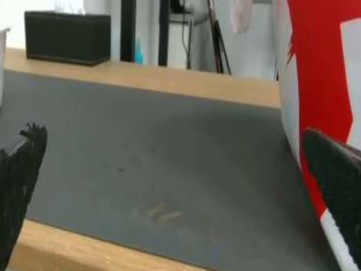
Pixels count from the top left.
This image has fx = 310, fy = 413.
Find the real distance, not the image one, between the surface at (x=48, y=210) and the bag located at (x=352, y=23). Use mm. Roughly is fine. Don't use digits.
Two hundred sixty-one millimetres.

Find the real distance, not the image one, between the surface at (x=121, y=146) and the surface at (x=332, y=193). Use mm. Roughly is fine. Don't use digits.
Three hundred ten millimetres.

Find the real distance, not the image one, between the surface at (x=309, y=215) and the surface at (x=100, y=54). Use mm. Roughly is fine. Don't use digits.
Six hundred sixty-two millimetres.

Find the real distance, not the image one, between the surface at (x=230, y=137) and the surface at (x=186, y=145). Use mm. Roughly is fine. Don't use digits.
Seventy-three millimetres.

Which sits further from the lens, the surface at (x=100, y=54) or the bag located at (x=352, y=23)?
The surface at (x=100, y=54).

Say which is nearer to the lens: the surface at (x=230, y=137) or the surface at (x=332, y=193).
The surface at (x=332, y=193).

